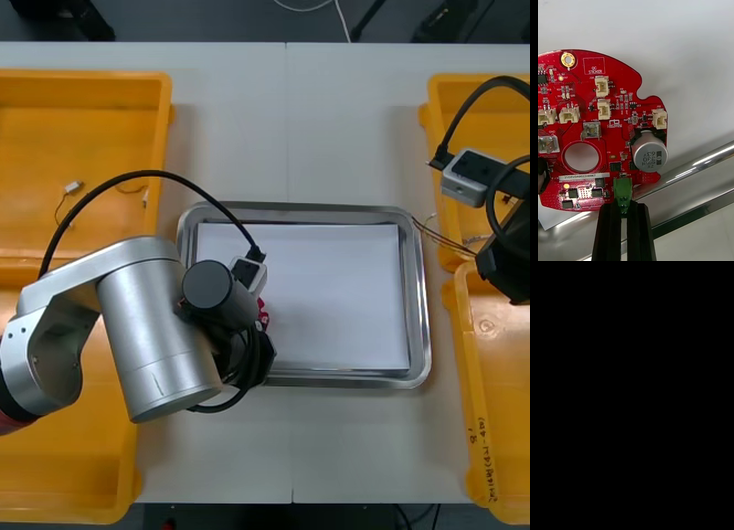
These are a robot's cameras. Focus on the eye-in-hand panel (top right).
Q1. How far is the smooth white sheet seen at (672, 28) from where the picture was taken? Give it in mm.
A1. 117 mm

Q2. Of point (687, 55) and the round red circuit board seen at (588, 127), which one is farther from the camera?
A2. point (687, 55)

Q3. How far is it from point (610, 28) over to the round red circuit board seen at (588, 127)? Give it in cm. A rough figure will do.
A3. 6 cm

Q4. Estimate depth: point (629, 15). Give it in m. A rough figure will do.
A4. 0.11 m

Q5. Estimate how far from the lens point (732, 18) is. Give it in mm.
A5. 123 mm

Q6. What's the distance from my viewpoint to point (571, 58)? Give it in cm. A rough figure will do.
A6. 8 cm

